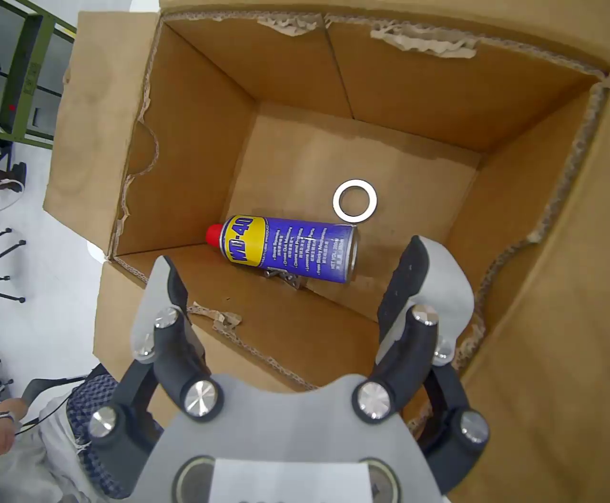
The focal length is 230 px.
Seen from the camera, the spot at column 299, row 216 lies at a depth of 30.8 cm.
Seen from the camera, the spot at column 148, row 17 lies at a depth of 17.6 cm.
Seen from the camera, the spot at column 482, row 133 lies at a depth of 18.0 cm.
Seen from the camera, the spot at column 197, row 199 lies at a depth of 29.1 cm.
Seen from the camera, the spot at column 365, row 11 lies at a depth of 11.3 cm.
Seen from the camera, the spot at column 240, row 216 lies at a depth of 28.1 cm.
